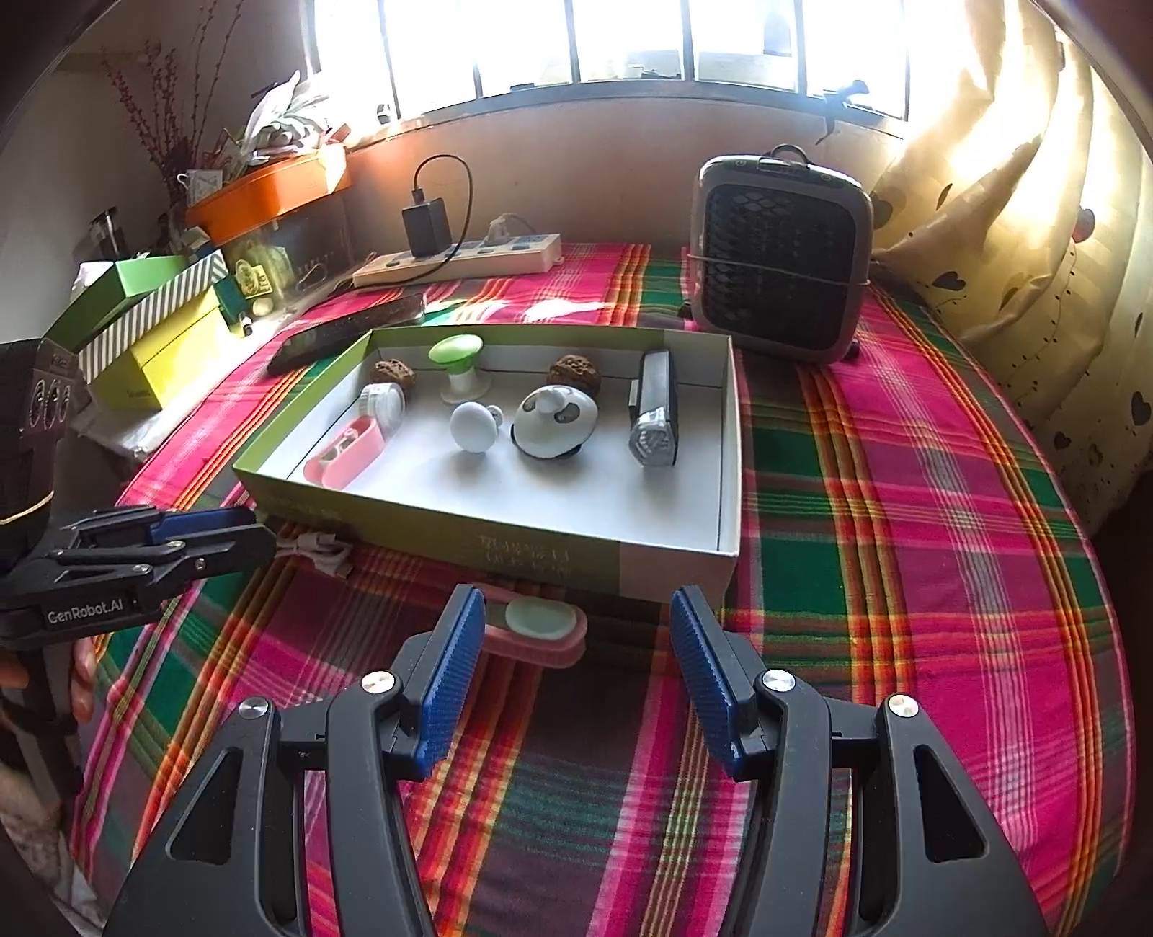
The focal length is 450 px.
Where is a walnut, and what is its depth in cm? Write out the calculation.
Position in the image: (578, 372)
Edges: (552, 365), (600, 381)
Size in pixels = √((600 - 552)² + (381 - 365)²) = 51 px
True size ≈ 2.7 cm
Distance = focal length × true size / size in pixels = 450 × 2.7 / 51 = 23.8 cm
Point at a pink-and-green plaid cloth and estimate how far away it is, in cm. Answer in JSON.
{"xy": [914, 551], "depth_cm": 15.7}
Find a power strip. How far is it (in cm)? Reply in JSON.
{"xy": [530, 251], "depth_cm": 40.9}
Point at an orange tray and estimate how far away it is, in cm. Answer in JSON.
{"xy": [282, 187], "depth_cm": 38.6}
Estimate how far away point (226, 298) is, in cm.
48.7
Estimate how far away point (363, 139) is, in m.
0.478
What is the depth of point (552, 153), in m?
0.454
